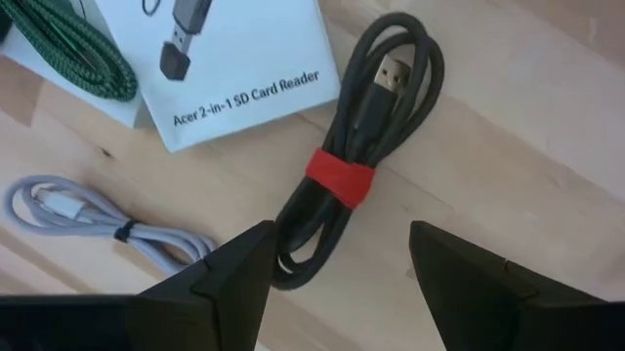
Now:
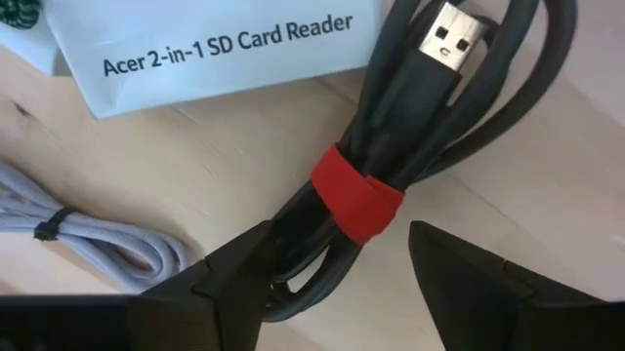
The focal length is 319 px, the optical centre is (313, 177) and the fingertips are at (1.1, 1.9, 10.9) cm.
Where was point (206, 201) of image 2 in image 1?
[230, 208]
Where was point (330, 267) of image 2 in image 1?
[328, 237]
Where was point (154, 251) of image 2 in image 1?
[194, 247]
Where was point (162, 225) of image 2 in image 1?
[200, 229]
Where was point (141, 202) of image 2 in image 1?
[185, 212]
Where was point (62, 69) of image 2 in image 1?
[139, 124]
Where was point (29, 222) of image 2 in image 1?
[110, 229]
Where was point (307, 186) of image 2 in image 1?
[304, 180]
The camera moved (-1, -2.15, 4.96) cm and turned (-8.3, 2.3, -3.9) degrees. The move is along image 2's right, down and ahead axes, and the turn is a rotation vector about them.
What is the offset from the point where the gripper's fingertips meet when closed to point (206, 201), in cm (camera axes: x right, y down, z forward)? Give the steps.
In image 1: (230, 208)
Lens distortion: small
Without the rotation = (230, 208) rotated by (8.3, -2.3, 3.9) degrees = (216, 156)
Shift in y = 156 - 201 = -45 px
Pixels from centre = 156 - 177 = -21 px
Depth = (focal length * move down - pixels from centre * move ahead) / shift = (319 * (-2.15) - (-21) * 4.96) / (-45) = (-685.85 - (-104.16)) / (-45) = -581.69 / (-45) = 12.9 cm
Right of the camera = (x - centre x) * depth / focal length = (206 - 313) * 12.9 / 319 = -4.3 cm
Down from the camera = (y - centre y) * depth / focal length = (201 - 177) * 12.9 / 319 = 1.0 cm
Offset = (right, down, depth) - fingertips = (-4.3, 1.0, 12.9) - (1.1, 1.9, 10.9) = (-5.4, -0.9, 2.0) cm
If I closed now, would that point be between the fingertips? no
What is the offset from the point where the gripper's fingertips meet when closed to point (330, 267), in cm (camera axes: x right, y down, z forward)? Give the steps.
In image 1: (328, 237)
Lens distortion: small
Without the rotation = (328, 237) rotated by (8.3, -2.3, 3.9) degrees = (313, 191)
Shift in y = 191 - 267 = -76 px
Pixels from centre = 191 - 177 = 14 px
Depth = (focal length * move down - pixels from centre * move ahead) / shift = (319 * (-2.15) - 14 * 4.96) / (-76) = (-685.85 - 69.44) / (-76) = -755.29 / (-76) = 9.9 cm
Right of the camera = (x - centre x) * depth / focal length = (330 - 313) * 9.9 / 319 = 0.5 cm
Down from the camera = (y - centre y) * depth / focal length = (267 - 177) * 9.9 / 319 = 2.8 cm
Offset = (right, down, depth) - fingertips = (0.5, 2.8, 9.9) - (1.1, 1.9, 10.9) = (-0.6, 0.9, -1.0) cm
If I closed now, would that point be between the fingertips? yes
